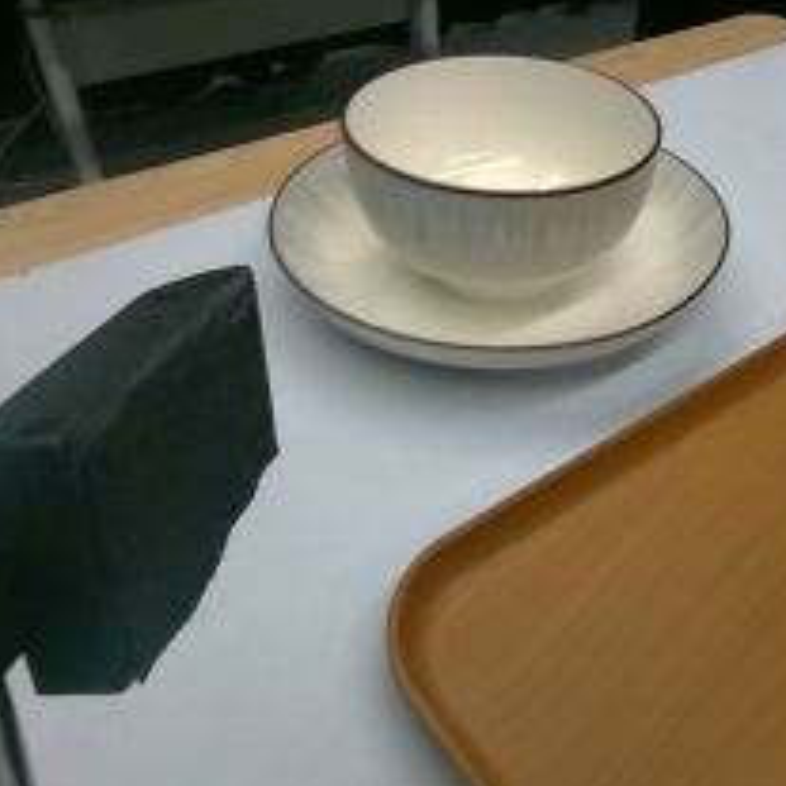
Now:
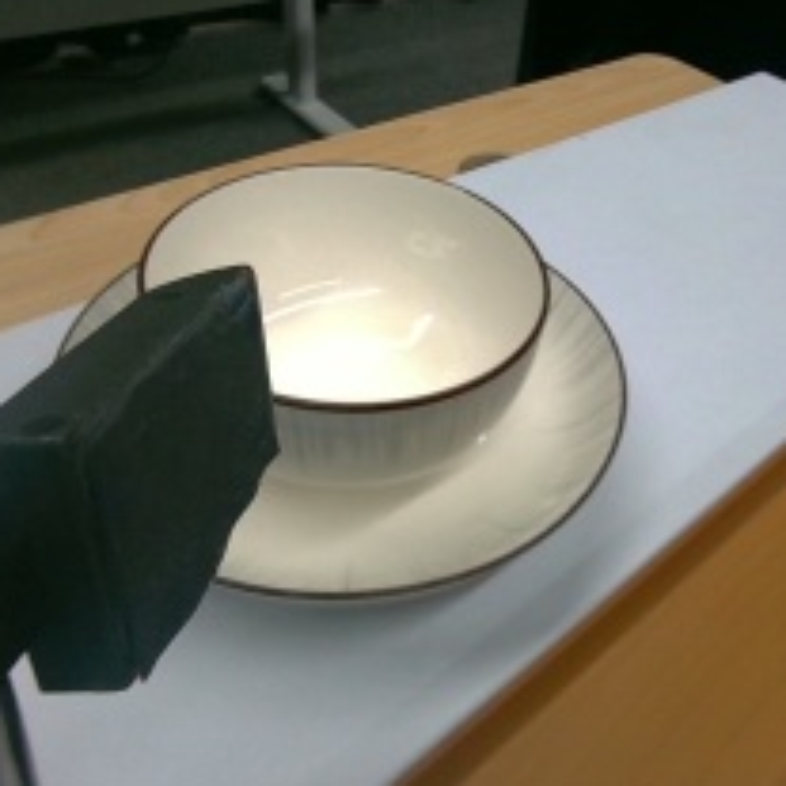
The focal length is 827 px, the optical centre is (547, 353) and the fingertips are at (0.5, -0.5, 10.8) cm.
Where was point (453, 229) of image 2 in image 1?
[584, 103]
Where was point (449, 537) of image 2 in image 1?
[582, 324]
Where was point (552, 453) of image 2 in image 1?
[666, 284]
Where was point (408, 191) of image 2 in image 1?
[548, 77]
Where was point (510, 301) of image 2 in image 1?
[631, 151]
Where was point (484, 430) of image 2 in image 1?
[609, 241]
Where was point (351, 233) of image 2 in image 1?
[499, 115]
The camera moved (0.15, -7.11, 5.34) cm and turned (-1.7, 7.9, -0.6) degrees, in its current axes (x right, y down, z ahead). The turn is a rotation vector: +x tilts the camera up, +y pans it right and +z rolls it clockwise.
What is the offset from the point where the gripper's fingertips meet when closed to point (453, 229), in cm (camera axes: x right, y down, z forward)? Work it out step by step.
In image 1: (584, 103)
Lens distortion: small
Corrected for the turn = (584, 103) rotated by (1.7, -7.9, 0.6) degrees = (472, 75)
Parallax in y = 75 - 229 = -154 px
Pixels from centre = 75 - 353 = -278 px
Depth = (focal length · move down - pixels from centre · move ahead) / parallax = (827 · (-7.11) - (-278) · 5.34) / (-154) = (-5879.97 - (-1484.52)) / (-154) = -4395.45 / (-154) = 28.5 cm
Right of the camera = (x - centre x) · depth / focal length = (453 - 547) · 28.5 / 827 = -3.2 cm
Down from the camera = (y - centre y) · depth / focal length = (229 - 353) · 28.5 / 827 = -4.3 cm
From the fingertips = (right, down, depth) - fingertips = (-3.2, -4.3, 28.5) - (0.5, -0.5, 10.8) = (-3.7, -3.8, 17.7) cm
Would closing now pinch that exact spot? no
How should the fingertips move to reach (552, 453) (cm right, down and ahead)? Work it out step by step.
In image 1: (666, 284)
Lens distortion: small
Corrected for the turn = (666, 284) rotated by (1.7, -7.9, 0.6) degrees = (552, 261)
Parallax in y = 261 - 453 = -192 px
Pixels from centre = 261 - 353 = -92 px
Depth = (focal length · move down - pixels from centre · move ahead) / parallax = (827 · (-7.11) - (-92) · 5.34) / (-192) = (-5879.97 - (-491.28)) / (-192) = -5388.69 / (-192) = 28.1 cm
Right of the camera = (x - centre x) · depth / focal length = (552 - 547) · 28.1 / 827 = 0.2 cm
Down from the camera = (y - centre y) · depth / focal length = (453 - 353) · 28.1 / 827 = 3.4 cm
From the fingertips = (right, down, depth) - fingertips = (0.2, 3.4, 28.1) - (0.5, -0.5, 10.8) = (-0.3, 3.9, 17.3) cm
Would closing now pinch that exact spot? no
